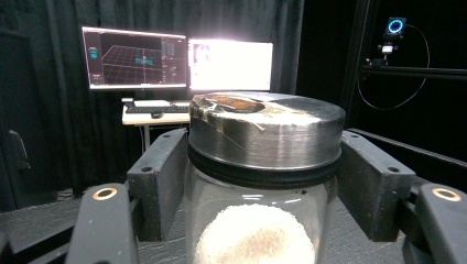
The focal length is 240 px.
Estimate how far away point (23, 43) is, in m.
1.466
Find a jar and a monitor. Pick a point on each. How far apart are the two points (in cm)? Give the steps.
Jar: at (264, 135), depth ≈ 6.9 cm
Monitor: at (134, 59), depth ≈ 170.8 cm
Gap across the image ≈ 88.5 cm
Depth gap = 170.8 - 6.9 = 163.9 cm
Total distance = sqrt(gap across the image^2 + depth gap^2) = sqrt(88.5^2 + 163.9^2) = 186.3 cm
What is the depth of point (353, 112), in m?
1.269
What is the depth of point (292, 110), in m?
0.081
